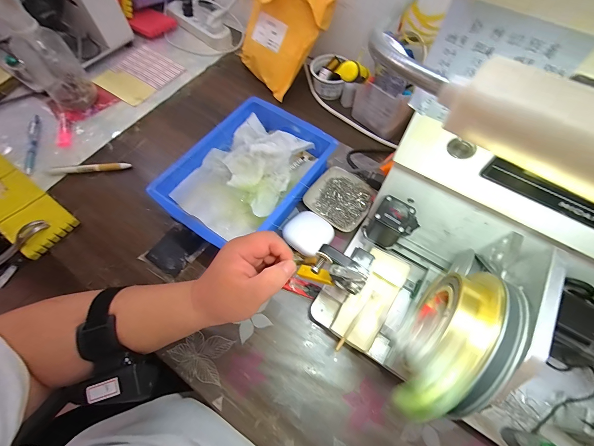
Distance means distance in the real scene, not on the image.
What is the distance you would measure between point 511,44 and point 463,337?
18.6cm

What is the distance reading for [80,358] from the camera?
10.54 inches

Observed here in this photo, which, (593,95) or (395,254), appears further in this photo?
(395,254)

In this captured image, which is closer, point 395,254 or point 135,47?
point 395,254

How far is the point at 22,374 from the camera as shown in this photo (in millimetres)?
236

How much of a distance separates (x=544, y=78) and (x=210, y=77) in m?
0.672

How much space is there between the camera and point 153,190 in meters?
0.402

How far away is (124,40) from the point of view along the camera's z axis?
653 mm

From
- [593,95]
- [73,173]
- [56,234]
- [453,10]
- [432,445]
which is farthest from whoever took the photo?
[73,173]

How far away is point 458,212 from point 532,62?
7.76 inches

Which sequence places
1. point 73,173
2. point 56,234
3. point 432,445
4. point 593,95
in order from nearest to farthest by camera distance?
point 593,95, point 432,445, point 56,234, point 73,173

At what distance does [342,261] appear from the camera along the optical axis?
29.1 cm

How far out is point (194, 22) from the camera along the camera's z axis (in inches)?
26.12

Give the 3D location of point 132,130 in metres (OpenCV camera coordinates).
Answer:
(-0.325, -0.183, 0.556)

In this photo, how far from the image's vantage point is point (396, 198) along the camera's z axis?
0.354 meters

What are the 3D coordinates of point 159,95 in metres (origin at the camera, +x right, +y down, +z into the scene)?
(-0.291, -0.271, 0.594)

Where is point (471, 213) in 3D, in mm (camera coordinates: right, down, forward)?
(196, -10, 314)

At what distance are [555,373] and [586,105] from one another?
1.417 ft

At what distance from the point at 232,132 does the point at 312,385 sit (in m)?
0.400

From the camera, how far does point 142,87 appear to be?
1.944ft

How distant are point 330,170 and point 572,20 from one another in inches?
13.77

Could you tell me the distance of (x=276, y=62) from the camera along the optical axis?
1.815ft

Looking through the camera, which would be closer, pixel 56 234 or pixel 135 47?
pixel 56 234
